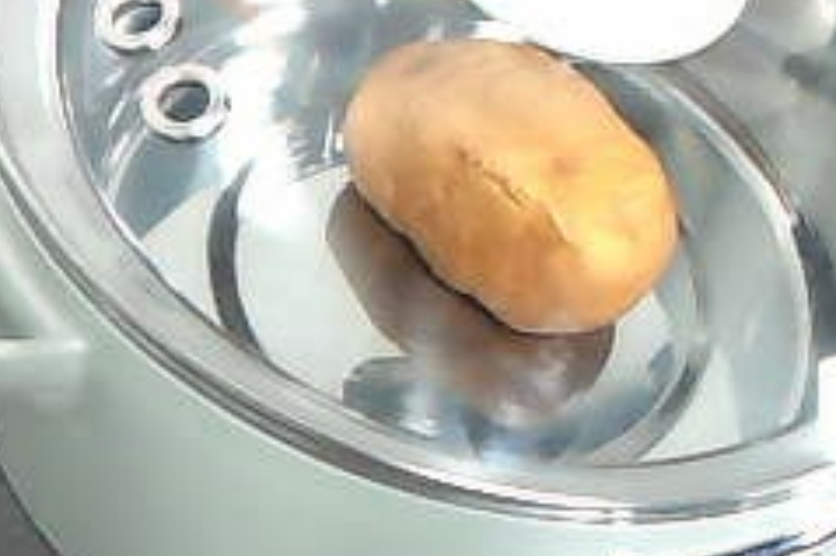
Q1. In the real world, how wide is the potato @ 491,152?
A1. That'd be about 2.4 inches.

